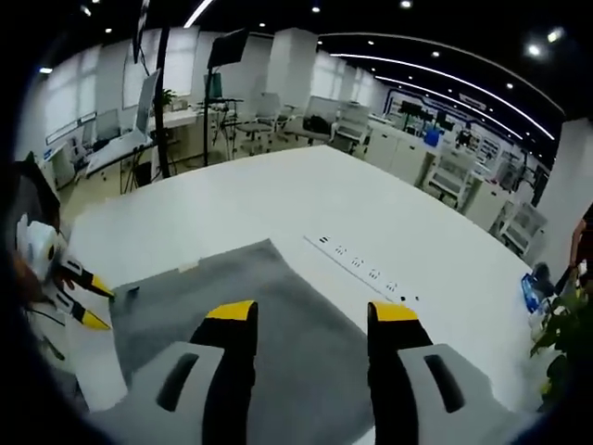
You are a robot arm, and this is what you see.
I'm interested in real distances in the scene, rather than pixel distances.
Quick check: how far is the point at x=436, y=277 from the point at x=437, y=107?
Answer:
6.87 metres
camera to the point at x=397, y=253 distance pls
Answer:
0.41 metres
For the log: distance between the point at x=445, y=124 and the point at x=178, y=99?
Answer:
6.16 metres
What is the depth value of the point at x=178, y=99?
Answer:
1.97 metres
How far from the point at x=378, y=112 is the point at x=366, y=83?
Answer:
1.16 metres
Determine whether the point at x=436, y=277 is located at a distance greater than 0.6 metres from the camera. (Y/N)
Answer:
N
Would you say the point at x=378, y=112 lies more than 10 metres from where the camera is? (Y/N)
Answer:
N
